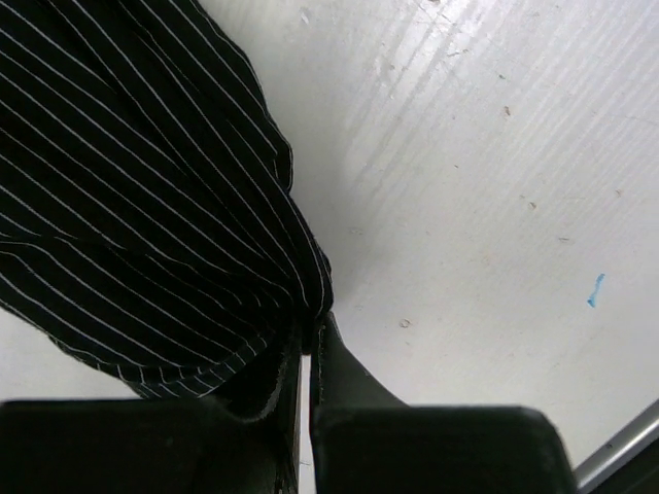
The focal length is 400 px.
Prompt: What is the distance between the camera and the point at <168, 444>? Give it in centimetres. A rough figure will do.
Response: 3 cm

Prompt: Can you measure the point at <483, 99> to the point at <224, 83>?
A) 2 cm
B) 4 cm
C) 1 cm
D) 8 cm
Response: D

Prompt: Can you tell me whether the point at <125, 73> or the point at <99, 270> is closer to the camera?
A) the point at <125, 73>
B) the point at <99, 270>
Response: A

Prompt: If you stretched a string from the point at <168, 444> straight to the point at <99, 270>, how long would it be?
A) 12 cm
B) 24 cm
Response: A

Prompt: what is distance between the point at <336, 245> and the point at <125, 73>
A) 8 cm
B) 12 cm
C) 5 cm
Response: A

